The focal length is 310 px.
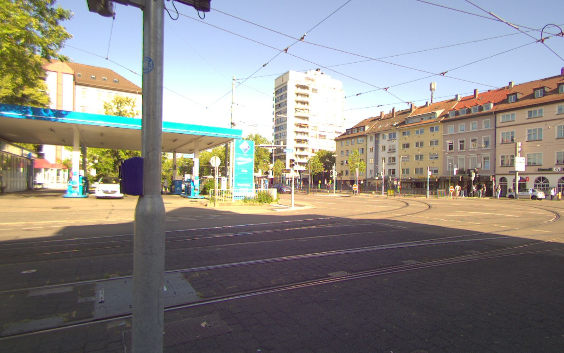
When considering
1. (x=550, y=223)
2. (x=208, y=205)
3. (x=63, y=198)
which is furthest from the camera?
(x=63, y=198)

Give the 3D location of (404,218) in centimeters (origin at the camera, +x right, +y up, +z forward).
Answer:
(478, -158, 1212)

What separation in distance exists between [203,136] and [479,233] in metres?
21.2

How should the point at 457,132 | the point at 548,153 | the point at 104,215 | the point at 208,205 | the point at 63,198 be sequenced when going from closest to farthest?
the point at 104,215, the point at 208,205, the point at 63,198, the point at 548,153, the point at 457,132

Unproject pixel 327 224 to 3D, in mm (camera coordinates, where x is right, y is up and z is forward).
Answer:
(1469, -1477, 10042)

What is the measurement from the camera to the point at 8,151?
28.2 meters

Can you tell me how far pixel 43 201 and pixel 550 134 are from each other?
204ft

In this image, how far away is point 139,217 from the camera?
39.9 feet

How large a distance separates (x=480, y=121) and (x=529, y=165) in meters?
11.1

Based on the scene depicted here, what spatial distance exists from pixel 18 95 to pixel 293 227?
55.2 m

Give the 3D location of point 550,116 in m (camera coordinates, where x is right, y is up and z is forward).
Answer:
(41.10, 8.75, 47.42)

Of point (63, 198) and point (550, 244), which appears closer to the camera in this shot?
point (550, 244)

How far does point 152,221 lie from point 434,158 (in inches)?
2539

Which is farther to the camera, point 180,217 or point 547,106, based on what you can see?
point 547,106

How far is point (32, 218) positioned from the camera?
11828mm

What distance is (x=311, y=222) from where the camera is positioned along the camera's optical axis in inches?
408

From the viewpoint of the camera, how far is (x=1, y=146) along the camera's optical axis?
25950 millimetres

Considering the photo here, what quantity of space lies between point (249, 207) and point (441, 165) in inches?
2253

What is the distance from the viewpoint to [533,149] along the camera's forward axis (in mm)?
49297

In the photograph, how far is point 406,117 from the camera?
71.2 meters

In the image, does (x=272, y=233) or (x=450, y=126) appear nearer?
(x=272, y=233)

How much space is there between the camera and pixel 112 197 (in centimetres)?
2100

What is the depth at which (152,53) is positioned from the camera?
5.56 ft
